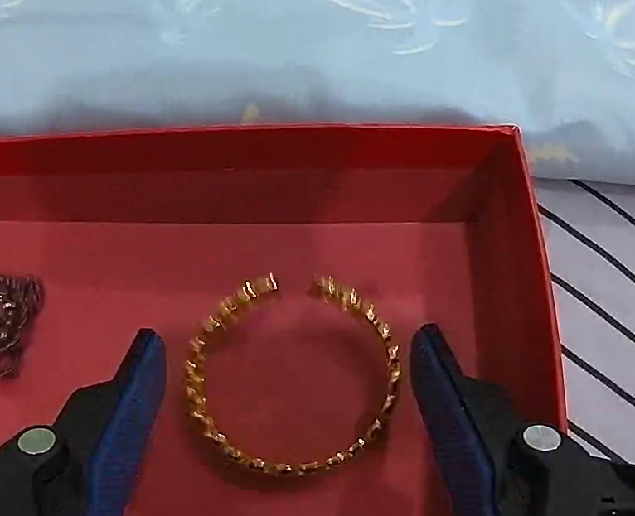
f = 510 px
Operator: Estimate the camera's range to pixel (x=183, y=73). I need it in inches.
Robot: About 6.2 in.
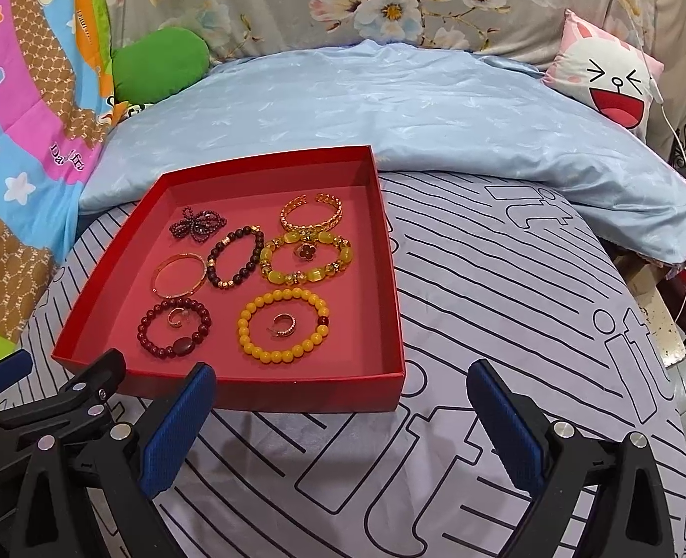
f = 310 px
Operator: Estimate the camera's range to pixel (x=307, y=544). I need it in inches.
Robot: About 4.6 in.
